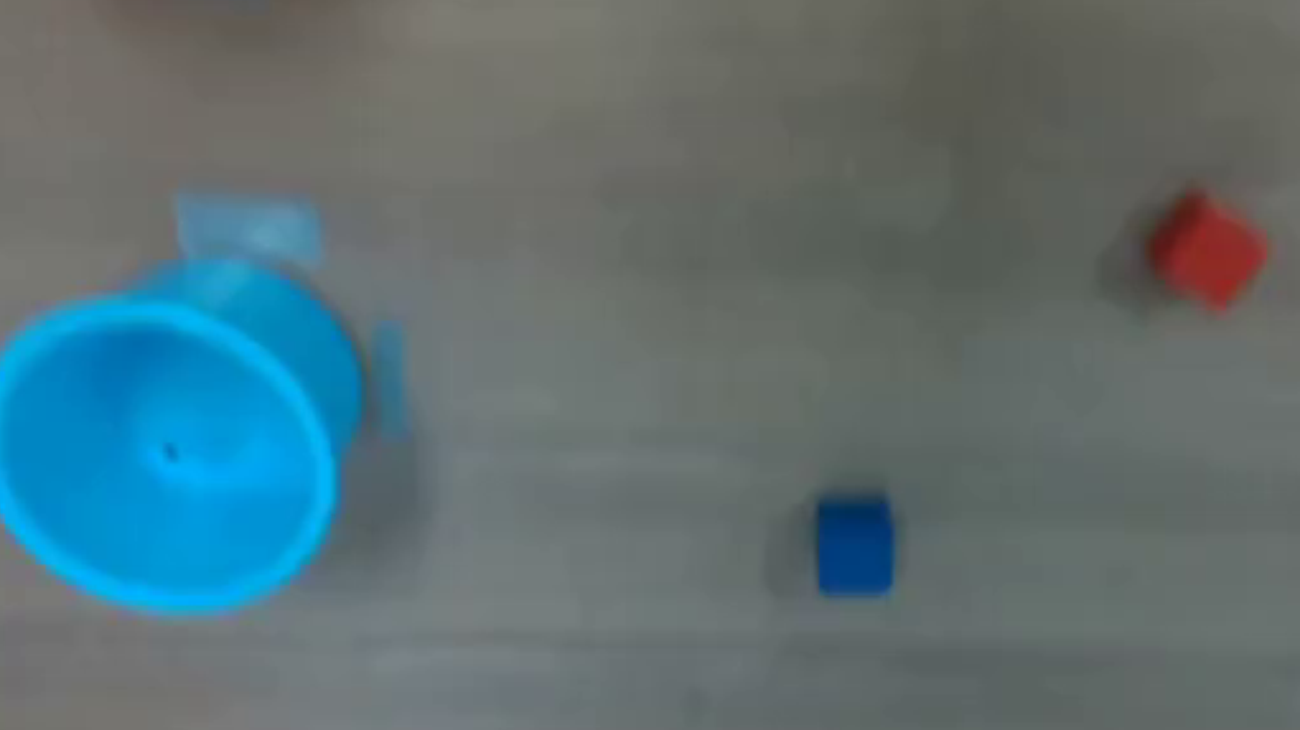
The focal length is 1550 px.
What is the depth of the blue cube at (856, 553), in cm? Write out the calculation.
Real size ~ 3.5 cm
Edge pixels: (856, 497), (856, 596)
Size in pixels = 596 - 497 = 99 px
Depth = focal length * real size / size in pixels = 1550 * 3.5 / 99 = 54.8 cm
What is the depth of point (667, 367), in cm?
51.7
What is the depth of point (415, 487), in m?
0.533
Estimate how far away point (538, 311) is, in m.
0.508
